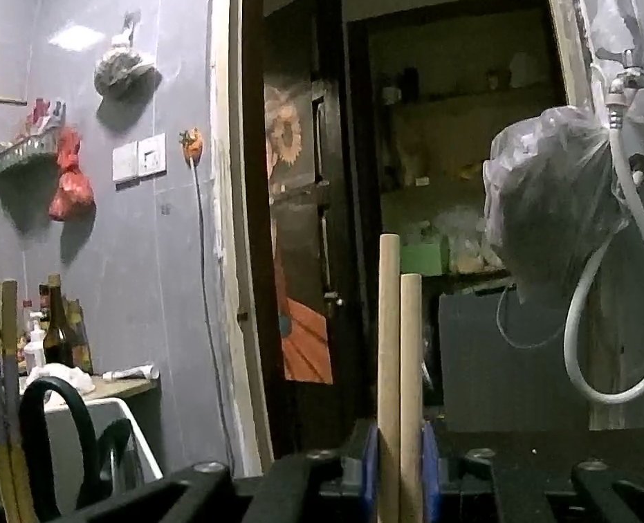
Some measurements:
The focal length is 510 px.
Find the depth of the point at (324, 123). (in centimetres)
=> 180.9 centimetres
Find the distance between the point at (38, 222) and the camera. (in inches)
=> 52.3 inches
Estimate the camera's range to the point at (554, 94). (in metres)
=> 1.865 metres
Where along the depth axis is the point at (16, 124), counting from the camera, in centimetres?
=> 134.6 centimetres
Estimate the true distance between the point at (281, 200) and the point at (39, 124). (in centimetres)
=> 95.2 centimetres
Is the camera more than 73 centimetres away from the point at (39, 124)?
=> Yes
